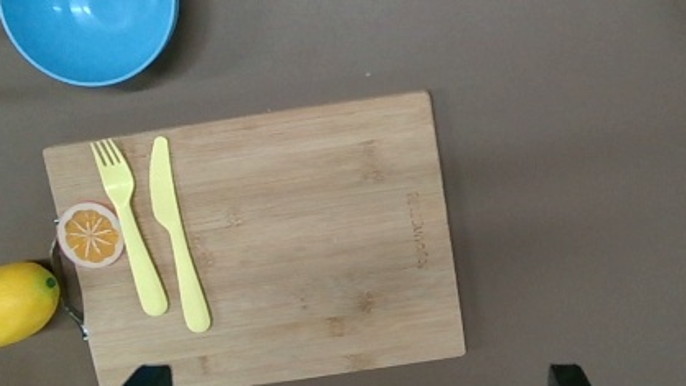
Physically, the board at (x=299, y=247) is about 13.3 in in length.
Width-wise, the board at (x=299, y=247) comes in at 9.4 in.
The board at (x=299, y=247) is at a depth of 21.5 in.
